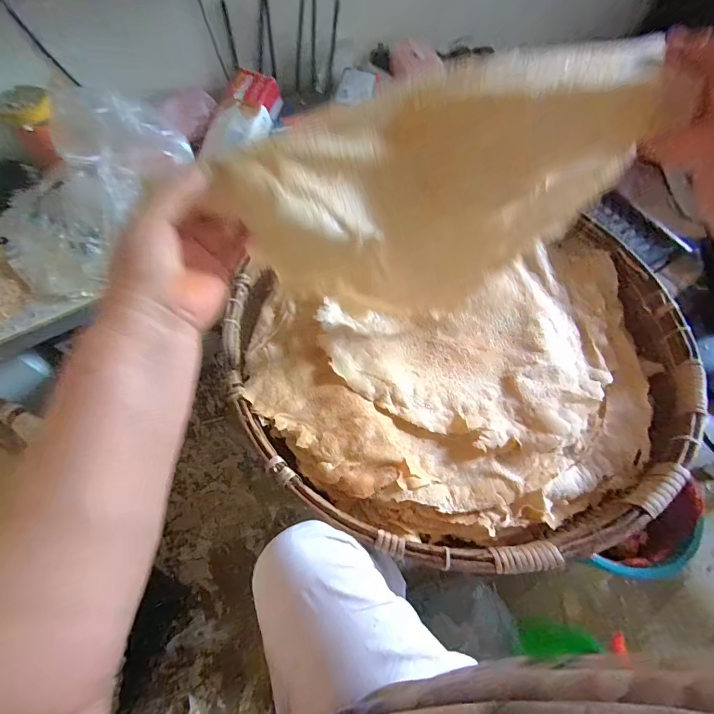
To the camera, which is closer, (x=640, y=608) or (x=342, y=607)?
(x=342, y=607)

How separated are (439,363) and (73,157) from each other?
0.672 m

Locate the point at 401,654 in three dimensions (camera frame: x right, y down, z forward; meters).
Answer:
(0.044, 0.291, 0.371)

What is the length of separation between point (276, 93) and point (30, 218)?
520 millimetres

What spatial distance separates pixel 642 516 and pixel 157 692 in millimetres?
881

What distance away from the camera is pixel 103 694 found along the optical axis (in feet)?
0.668

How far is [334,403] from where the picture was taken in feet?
1.877

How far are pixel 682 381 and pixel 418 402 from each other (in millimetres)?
405

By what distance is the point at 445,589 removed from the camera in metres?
0.732

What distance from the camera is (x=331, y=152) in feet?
0.908

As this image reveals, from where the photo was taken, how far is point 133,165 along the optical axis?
615 millimetres

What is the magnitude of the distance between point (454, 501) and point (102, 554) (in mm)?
418

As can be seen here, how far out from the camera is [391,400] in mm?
572

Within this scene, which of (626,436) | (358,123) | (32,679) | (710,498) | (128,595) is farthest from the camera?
(710,498)

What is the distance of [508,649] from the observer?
0.682m

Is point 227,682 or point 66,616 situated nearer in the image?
point 66,616

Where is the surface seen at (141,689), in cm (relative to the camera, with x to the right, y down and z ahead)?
(-40.4, 62.4, 71.2)

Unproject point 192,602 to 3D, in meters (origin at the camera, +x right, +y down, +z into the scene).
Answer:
(-0.343, 0.511, 0.788)

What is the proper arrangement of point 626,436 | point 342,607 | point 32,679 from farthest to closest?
point 626,436 → point 342,607 → point 32,679

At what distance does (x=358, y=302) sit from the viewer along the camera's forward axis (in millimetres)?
583

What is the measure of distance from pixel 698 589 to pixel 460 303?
2.603 feet

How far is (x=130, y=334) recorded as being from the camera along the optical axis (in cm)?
21.5

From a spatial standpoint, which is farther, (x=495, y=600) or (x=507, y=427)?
(x=495, y=600)
